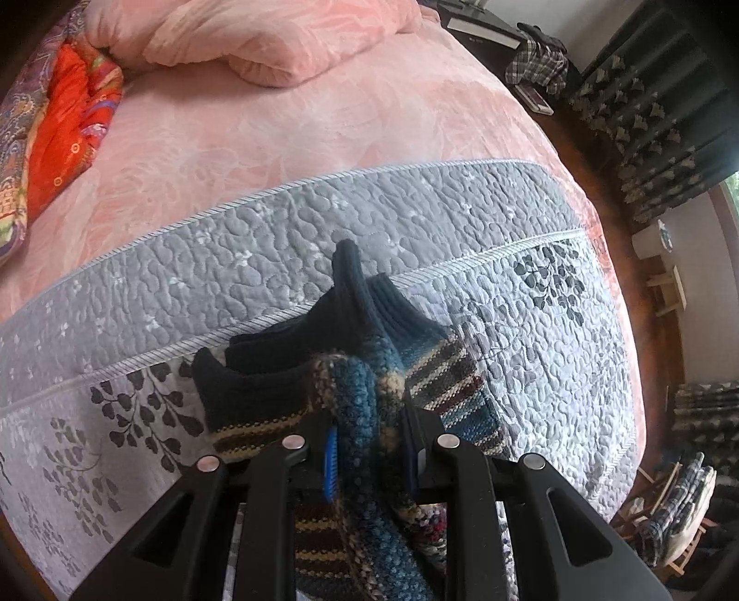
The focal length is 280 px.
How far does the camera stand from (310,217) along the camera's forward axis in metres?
0.310

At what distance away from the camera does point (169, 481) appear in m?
0.221

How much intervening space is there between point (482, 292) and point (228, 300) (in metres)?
0.303

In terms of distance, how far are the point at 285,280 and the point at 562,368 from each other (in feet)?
1.327

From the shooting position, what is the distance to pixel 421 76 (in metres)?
0.422

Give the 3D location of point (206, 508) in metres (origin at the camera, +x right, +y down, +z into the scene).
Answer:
(-0.039, 0.047, 0.048)

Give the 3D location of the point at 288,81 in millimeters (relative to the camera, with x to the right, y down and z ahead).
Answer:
(-129, -371, 325)

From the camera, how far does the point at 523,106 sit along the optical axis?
3.946 ft

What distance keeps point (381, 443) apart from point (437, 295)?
0.256 meters

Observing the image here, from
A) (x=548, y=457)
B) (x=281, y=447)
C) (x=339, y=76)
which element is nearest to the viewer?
(x=281, y=447)

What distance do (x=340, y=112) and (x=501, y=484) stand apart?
472mm

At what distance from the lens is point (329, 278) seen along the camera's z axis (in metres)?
0.305

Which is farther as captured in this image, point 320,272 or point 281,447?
point 320,272

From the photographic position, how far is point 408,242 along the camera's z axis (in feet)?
1.076

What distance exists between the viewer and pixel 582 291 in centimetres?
38.9

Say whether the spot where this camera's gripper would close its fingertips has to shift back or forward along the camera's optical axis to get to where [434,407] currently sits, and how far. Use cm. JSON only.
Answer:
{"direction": "forward", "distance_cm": 14.2}

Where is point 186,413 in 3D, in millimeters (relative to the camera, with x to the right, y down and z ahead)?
(-197, 107, 247)

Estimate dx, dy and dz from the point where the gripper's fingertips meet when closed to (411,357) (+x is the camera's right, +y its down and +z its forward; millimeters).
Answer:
(43, 8, 152)

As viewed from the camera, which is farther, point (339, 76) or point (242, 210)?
point (339, 76)

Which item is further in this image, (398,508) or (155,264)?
(155,264)

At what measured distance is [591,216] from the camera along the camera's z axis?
473mm

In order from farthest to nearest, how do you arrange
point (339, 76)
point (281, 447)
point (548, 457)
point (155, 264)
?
point (339, 76)
point (548, 457)
point (155, 264)
point (281, 447)

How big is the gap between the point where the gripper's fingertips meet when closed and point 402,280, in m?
0.206

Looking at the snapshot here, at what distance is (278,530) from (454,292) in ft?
1.037

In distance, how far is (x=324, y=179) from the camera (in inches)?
12.69

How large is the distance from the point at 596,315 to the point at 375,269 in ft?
1.373

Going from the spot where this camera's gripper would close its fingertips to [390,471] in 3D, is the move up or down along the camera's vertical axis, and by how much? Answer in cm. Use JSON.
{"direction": "down", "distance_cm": 1.9}
